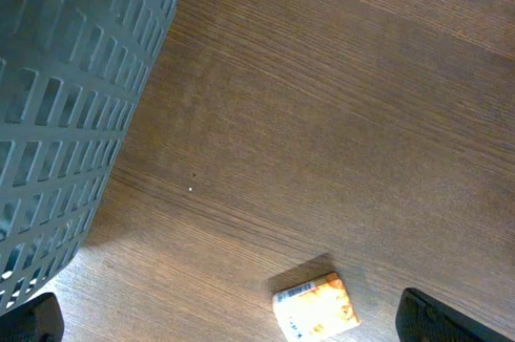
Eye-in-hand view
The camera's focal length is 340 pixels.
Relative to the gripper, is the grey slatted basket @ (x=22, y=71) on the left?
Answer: yes
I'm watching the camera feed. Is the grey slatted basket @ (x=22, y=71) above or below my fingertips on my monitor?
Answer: above
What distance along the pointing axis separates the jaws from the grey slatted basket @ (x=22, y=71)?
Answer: around 8.8cm
